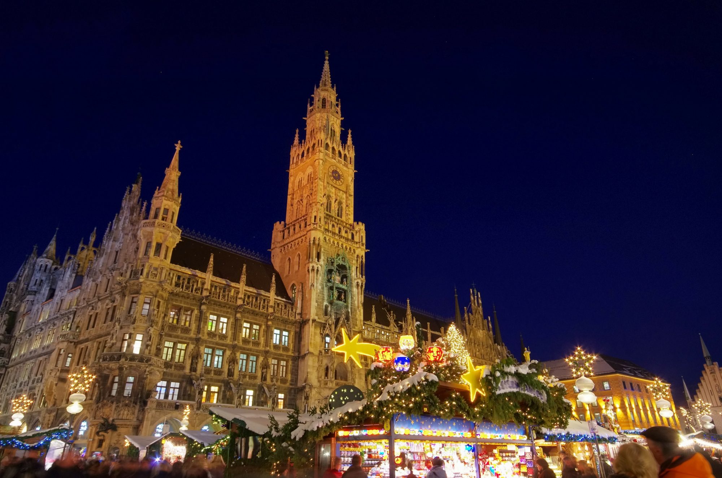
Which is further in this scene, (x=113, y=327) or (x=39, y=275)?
(x=39, y=275)

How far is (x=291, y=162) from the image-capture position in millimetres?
63469

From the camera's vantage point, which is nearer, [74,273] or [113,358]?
[113,358]

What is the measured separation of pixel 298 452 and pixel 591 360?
51.6 ft

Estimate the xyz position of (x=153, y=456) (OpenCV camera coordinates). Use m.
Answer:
(-14.36, 15.03, 30.47)

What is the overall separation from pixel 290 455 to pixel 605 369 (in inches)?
2627

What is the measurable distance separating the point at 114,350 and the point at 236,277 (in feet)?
48.9

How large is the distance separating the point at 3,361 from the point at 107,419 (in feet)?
122

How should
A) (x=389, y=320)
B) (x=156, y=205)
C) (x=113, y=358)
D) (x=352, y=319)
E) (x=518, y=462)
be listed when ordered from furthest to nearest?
(x=389, y=320), (x=352, y=319), (x=156, y=205), (x=113, y=358), (x=518, y=462)

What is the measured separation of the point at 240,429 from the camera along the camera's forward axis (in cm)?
2245

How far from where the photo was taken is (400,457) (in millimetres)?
16219

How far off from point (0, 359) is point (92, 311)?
2681 cm

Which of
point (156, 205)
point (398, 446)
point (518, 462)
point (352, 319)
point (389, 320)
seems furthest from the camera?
point (389, 320)

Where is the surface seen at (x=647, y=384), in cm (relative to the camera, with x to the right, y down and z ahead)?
(4680, 2377, 7212)

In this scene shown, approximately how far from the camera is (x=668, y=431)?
5105 mm

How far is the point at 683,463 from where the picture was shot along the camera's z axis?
4.73 metres

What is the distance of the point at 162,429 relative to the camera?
35.7 m

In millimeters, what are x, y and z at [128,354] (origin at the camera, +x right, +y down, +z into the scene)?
(-18803, 9336, 35688)

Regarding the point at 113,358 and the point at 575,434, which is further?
the point at 113,358

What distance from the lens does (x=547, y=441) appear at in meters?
21.6

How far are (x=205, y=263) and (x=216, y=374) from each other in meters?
12.5

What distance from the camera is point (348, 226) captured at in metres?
58.1

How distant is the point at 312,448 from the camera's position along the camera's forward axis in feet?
60.3
